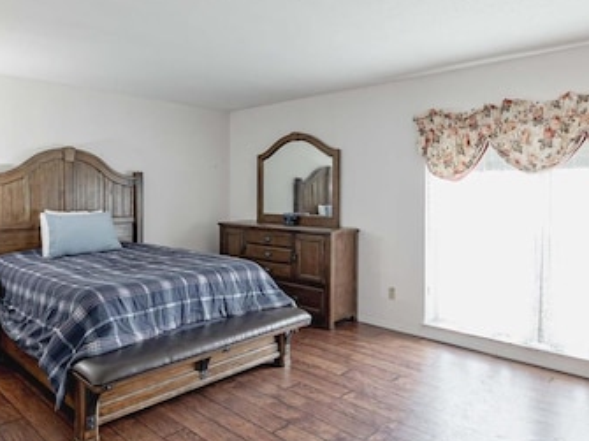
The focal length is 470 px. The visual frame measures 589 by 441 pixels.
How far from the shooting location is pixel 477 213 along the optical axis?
159 inches

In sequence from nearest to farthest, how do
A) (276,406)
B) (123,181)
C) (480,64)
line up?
(276,406) → (480,64) → (123,181)

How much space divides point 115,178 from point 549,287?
3.99m

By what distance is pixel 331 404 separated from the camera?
2948mm

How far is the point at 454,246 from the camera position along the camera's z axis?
4203 millimetres

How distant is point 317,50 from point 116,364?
249cm

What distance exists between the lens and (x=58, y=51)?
329 cm

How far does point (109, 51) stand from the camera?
131 inches

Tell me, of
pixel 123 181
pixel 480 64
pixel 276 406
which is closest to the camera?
pixel 276 406

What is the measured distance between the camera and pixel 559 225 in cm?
361

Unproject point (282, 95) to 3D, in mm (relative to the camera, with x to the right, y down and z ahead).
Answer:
(-149, -1365, 4988)

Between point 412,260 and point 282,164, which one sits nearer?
point 412,260

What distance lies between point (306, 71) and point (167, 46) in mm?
1263

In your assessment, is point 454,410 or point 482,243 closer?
point 454,410

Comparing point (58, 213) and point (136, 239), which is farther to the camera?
point (136, 239)

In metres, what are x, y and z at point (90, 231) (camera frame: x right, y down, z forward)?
(-1.83, 0.08, 4.05)

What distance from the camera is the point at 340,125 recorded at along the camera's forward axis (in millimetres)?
4840

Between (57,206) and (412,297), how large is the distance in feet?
11.2

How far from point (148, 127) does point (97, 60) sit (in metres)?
1.55

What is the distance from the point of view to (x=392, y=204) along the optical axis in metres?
4.49

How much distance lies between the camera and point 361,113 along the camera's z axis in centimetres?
467

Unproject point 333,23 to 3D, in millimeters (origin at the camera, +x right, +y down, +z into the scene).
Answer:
(232, -1234, 2870)

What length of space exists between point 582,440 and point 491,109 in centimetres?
234
